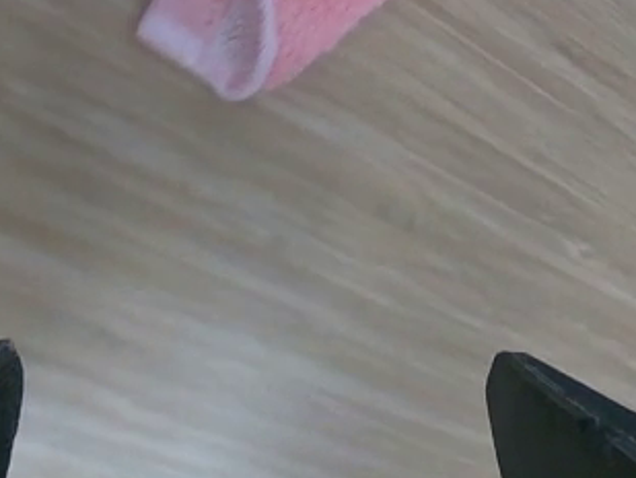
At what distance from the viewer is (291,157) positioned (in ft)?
0.71

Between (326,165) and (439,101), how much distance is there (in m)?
0.04

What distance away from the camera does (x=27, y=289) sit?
193 millimetres

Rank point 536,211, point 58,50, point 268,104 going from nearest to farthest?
point 58,50 < point 268,104 < point 536,211

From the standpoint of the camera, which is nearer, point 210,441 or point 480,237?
point 210,441

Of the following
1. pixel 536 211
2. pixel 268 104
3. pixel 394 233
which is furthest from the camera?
pixel 536 211

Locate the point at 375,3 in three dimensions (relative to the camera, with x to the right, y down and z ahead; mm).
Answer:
(14, -60, 208)

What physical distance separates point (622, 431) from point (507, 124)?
6.06 inches

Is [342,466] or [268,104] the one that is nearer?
[268,104]

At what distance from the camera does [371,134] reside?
0.23 m

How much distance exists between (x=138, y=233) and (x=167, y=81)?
38 mm

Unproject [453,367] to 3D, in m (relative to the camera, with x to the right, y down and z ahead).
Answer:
(0.042, 0.040, 0.250)

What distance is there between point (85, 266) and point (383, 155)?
0.09 meters

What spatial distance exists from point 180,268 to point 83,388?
0.128ft

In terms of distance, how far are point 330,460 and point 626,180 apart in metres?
0.13

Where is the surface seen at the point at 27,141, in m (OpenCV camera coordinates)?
(-0.068, -0.023, 0.187)

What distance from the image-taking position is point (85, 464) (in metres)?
0.21

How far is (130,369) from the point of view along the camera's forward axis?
0.21 meters

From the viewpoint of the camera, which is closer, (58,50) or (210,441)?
(58,50)

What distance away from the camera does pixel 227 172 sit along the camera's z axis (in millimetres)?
209

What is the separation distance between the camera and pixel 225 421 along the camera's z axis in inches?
8.69

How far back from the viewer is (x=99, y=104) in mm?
193

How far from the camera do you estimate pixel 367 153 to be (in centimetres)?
22.5
